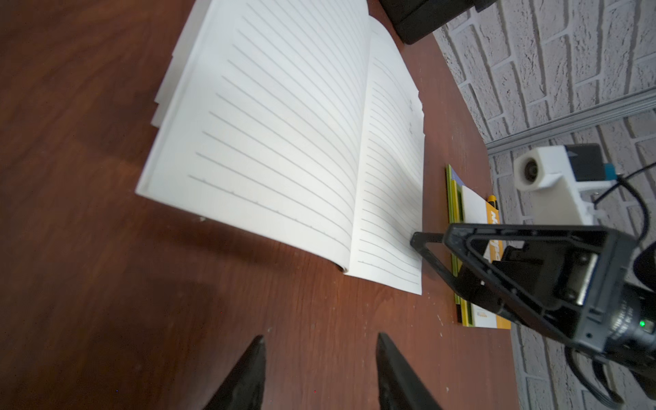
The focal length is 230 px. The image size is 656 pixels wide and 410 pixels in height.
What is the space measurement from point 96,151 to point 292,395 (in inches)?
5.58

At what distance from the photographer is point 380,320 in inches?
7.63

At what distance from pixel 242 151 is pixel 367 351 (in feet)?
0.527

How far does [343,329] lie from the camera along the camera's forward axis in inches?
6.40

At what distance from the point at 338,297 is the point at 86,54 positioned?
17.1 cm

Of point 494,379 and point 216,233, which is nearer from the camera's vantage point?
point 216,233

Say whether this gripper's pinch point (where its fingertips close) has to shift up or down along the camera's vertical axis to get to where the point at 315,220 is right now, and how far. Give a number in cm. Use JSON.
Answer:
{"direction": "up", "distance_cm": 4.5}

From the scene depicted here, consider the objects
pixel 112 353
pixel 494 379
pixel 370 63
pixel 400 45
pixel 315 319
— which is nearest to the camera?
pixel 112 353

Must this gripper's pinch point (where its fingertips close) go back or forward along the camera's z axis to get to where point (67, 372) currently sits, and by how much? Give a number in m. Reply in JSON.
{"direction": "back", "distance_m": 0.022}

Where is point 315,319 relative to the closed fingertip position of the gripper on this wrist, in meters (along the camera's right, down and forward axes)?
(-0.005, 0.014, 0.051)

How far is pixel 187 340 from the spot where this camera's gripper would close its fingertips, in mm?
58

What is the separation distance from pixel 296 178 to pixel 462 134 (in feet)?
1.776

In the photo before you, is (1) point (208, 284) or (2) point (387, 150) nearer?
(1) point (208, 284)

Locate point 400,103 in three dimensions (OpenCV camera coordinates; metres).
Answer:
(0.097, -0.126, 0.287)

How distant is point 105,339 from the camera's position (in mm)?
81

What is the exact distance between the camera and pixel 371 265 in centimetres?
19.6

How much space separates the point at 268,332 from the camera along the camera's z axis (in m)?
0.123

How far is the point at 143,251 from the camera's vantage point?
0.301 ft

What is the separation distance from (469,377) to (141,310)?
1.315 ft

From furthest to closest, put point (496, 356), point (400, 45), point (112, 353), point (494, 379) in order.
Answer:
point (496, 356) > point (494, 379) > point (400, 45) > point (112, 353)

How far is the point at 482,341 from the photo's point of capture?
0.389 meters

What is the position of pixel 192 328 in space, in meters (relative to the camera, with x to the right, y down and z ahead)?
(-0.057, 0.048, 0.099)

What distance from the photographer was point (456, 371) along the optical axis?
0.293 metres

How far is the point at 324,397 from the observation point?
0.466 feet

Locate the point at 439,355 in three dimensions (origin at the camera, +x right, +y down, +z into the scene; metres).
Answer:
(0.133, 0.155, 0.263)

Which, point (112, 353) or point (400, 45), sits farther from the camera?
point (400, 45)

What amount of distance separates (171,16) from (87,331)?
0.133m
